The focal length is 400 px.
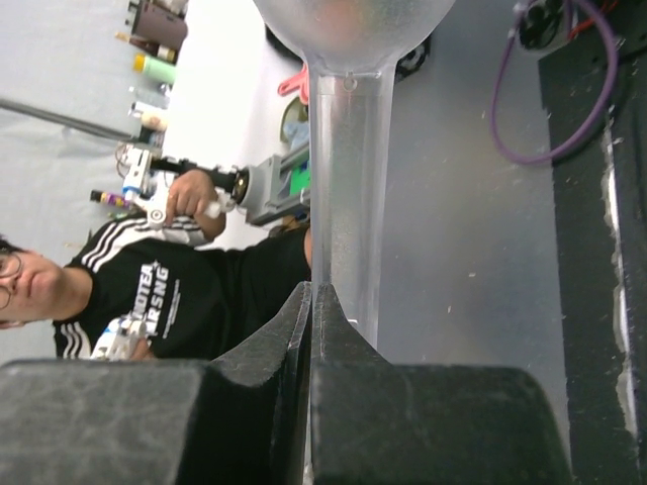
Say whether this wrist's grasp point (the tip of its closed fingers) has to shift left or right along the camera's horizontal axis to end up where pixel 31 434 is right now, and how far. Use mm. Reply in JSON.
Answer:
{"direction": "left", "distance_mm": 18}

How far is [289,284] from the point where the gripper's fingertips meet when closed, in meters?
0.849

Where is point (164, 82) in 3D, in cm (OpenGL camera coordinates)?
(-91.7, 86.9, -216.8)

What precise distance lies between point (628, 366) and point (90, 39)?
2.583m

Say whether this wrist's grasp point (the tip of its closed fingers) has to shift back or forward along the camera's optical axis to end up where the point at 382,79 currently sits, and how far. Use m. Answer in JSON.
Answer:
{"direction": "back", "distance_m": 0.033}

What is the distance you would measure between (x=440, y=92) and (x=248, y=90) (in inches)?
79.23

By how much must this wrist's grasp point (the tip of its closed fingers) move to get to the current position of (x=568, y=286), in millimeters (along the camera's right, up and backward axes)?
(237, -26, -235)

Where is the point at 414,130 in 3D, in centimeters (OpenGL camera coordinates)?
(13.0, 17.0, -61.7)

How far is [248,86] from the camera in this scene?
7.771 ft

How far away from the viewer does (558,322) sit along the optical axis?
386mm

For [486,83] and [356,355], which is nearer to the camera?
[356,355]

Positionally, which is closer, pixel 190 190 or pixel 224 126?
pixel 190 190

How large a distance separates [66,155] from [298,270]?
169.8 centimetres

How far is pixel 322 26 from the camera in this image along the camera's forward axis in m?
0.102

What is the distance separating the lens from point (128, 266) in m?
1.090

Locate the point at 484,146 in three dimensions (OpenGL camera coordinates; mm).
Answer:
(195, 120, -501)

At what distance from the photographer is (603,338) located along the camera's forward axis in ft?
1.153

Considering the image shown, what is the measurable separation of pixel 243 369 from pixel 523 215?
17.21 inches

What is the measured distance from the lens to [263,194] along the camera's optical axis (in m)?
0.955

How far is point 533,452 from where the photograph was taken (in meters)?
0.029

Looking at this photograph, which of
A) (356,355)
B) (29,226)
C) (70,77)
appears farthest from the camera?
(70,77)

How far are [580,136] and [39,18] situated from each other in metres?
2.540

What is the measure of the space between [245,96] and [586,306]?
7.562 ft

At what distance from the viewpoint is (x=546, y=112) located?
0.437 m

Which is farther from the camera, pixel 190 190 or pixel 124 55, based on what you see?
pixel 124 55

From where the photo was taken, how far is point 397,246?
0.604 meters

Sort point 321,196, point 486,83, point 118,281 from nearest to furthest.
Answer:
point 321,196, point 486,83, point 118,281
